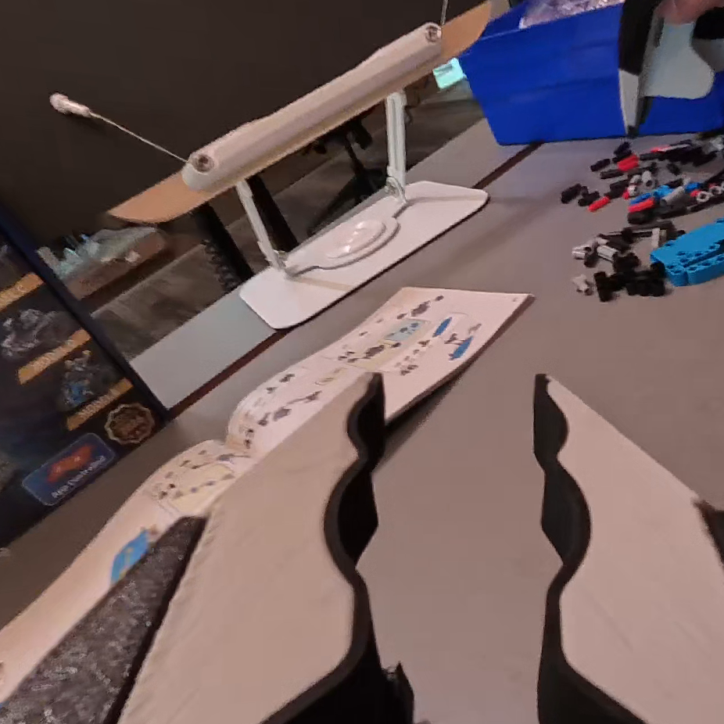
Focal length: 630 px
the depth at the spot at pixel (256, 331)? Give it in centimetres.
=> I'd estimate 56.7 centimeters.
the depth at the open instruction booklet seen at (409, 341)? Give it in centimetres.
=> I'd estimate 42.1 centimeters.
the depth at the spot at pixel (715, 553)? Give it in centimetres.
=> I'd estimate 7.6 centimeters.
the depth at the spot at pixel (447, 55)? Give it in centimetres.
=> I'd estimate 50.6 centimeters.
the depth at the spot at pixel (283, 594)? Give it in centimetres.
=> I'd estimate 7.9 centimeters.
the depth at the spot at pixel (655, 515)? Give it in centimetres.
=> I'd estimate 8.4 centimeters.
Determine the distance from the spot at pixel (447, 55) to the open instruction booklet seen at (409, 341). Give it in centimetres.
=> Estimated: 23.5 centimeters.
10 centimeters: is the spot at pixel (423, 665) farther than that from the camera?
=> Yes.
